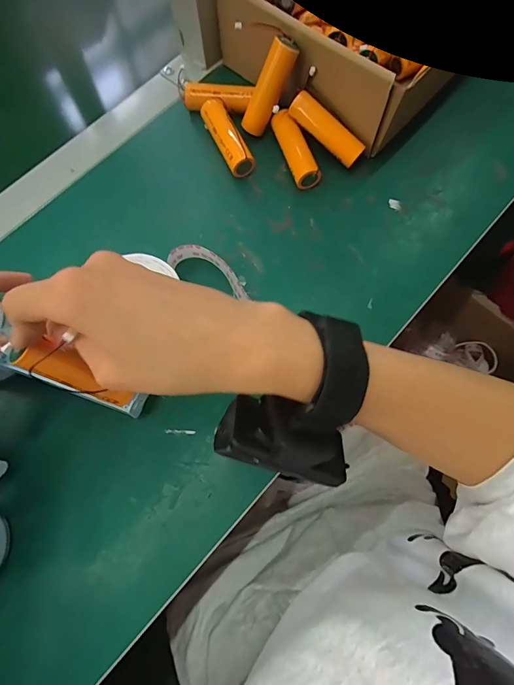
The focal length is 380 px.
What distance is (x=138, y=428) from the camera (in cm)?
28.1

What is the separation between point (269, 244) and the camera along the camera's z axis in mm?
318

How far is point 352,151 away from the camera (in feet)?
1.064

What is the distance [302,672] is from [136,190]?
35.1 centimetres

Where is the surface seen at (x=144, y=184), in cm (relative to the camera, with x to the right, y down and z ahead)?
(-9.9, -13.8, 33.5)

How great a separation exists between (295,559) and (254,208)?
0.309 meters

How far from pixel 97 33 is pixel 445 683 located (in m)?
0.864

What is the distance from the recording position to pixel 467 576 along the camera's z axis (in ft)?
0.664

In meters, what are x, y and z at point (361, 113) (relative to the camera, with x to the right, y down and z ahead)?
(0.086, -0.188, 0.312)

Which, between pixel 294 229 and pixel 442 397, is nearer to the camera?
pixel 442 397

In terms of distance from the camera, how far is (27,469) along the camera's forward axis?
0.274 metres

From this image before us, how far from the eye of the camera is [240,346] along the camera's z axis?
161 millimetres

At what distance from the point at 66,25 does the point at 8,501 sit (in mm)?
705

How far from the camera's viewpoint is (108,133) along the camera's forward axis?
382 millimetres

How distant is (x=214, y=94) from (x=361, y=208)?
169 millimetres

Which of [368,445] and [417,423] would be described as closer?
[417,423]

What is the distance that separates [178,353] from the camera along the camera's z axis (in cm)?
16.6

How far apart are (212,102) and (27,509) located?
0.358 metres

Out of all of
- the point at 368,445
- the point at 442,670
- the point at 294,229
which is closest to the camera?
the point at 442,670

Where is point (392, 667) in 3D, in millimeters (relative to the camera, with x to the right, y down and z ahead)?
(56, 134, 157)

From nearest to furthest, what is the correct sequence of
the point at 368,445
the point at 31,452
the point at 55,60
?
the point at 31,452 < the point at 368,445 < the point at 55,60

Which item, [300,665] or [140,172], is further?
[140,172]

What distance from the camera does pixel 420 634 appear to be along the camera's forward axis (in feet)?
0.539
